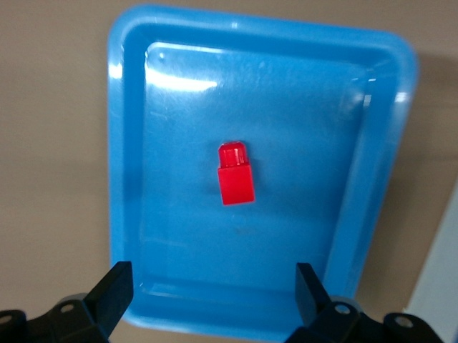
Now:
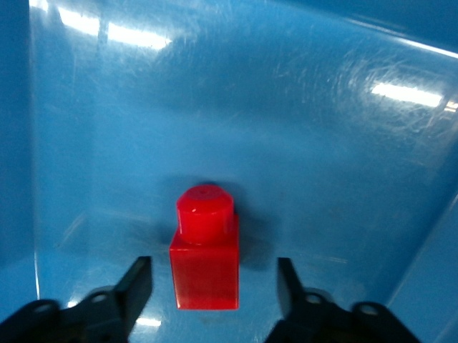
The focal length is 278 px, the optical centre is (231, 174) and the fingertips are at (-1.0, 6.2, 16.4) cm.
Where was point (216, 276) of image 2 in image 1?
[240, 182]
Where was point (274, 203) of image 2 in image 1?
[267, 149]
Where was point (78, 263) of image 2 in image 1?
[165, 200]
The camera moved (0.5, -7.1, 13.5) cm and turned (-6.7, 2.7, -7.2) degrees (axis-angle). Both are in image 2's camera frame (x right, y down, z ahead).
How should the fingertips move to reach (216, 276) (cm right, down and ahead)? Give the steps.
Match in image 1: (240, 182)
Lens distortion: small
Corrected for the turn = (240, 182) rotated by (6.7, -2.7, 7.2) degrees = (228, 150)
Disparity in y = 150 - 276 = -126 px
Pixels from centre = 150 - 174 = -24 px
Depth = (focal length * move down - pixels from centre * move ahead) / disparity = (278 * (-7.1) - (-24) * 13.5) / (-126) = (-1973.8 - (-324)) / (-126) = -1649.8 / (-126) = 13.1 cm
Right of the camera = (x - centre x) * depth / focal length = (216 - 231) * 13.1 / 278 = -0.7 cm
Down from the camera = (y - centre y) * depth / focal length = (276 - 174) * 13.1 / 278 = 4.8 cm
From the fingertips = (right, down, depth) - fingertips = (-0.7, 4.8, 13.1) - (-1.0, 6.2, 16.4) = (0.3, -1.4, -3.3) cm
Would closing now pinch that exact spot? maybe
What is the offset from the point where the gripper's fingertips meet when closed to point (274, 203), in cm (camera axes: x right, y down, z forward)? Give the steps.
Match in image 1: (267, 149)
Lens distortion: small
Corrected for the turn = (267, 149) rotated by (6.7, -2.7, 7.2) degrees = (259, 120)
Disparity in y = 120 - 203 = -83 px
Pixels from centre = 120 - 174 = -54 px
Depth = (focal length * move down - pixels from centre * move ahead) / disparity = (278 * (-7.1) - (-54) * 13.5) / (-83) = (-1973.8 - (-729)) / (-83) = -1244.8 / (-83) = 15.0 cm
Right of the camera = (x - centre x) * depth / focal length = (274 - 231) * 15.0 / 278 = 2.3 cm
Down from the camera = (y - centre y) * depth / focal length = (203 - 174) * 15.0 / 278 = 1.6 cm
From the fingertips = (right, down, depth) - fingertips = (2.3, 1.6, 15.0) - (-1.0, 6.2, 16.4) = (3.3, -4.6, -1.4) cm
Would closing now pinch that exact spot? no
